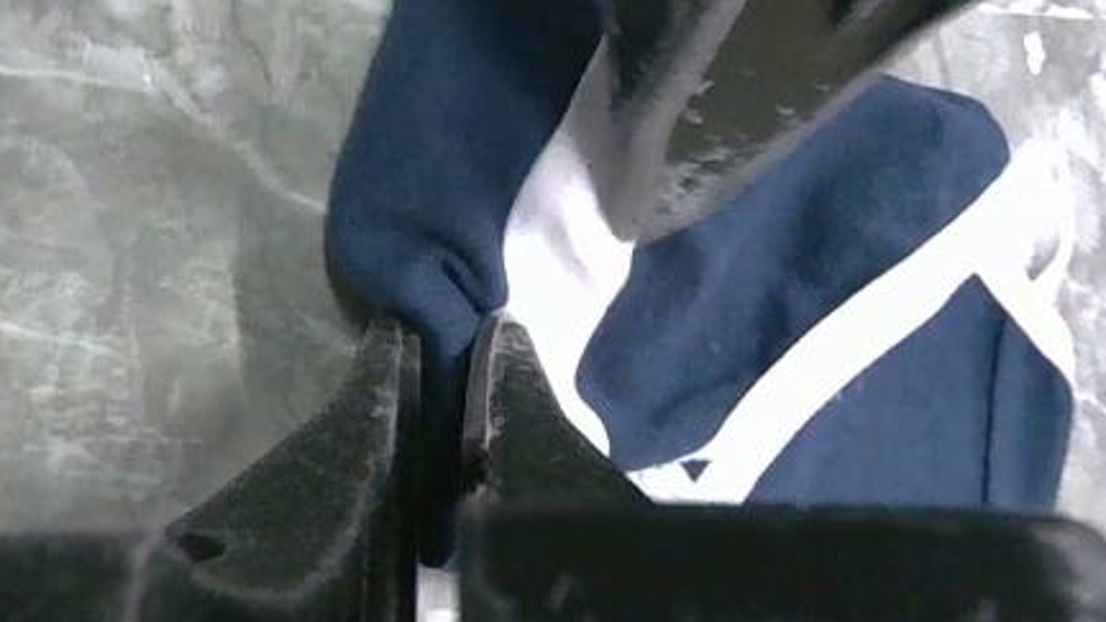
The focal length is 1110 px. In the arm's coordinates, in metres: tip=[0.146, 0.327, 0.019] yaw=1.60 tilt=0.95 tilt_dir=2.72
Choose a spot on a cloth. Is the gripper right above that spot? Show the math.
Cloth: at (810, 354)
Spot straight below the gripper: (419, 335)
Offset right in the picture ≈ 0.061 m
Offset up in the picture ≈ -0.006 m
Picture right, in the arm's axes = (cos(yaw), sin(yaw)) = (cos(1.60), sin(1.60)) = (-0.029, 1.000)
Picture up, in the arm's axes = (-sin(yaw), cos(yaw)) = (-1.000, -0.029)
Move = offset right × picture right + offset up × picture up = 0.061 × (-0.029, 1.000) + (-0.006) × (-1.000, -0.029) = (0.004, 0.061) m
New position = tip + move = (0.146, 0.327) + (0.004, 0.061) = (0.150, 0.388) m
Length of the move = √(0.004² + 0.061²) = 0.061 m
Lined up (within 0.02 m)? 0.061 ≥ 0.02, so no
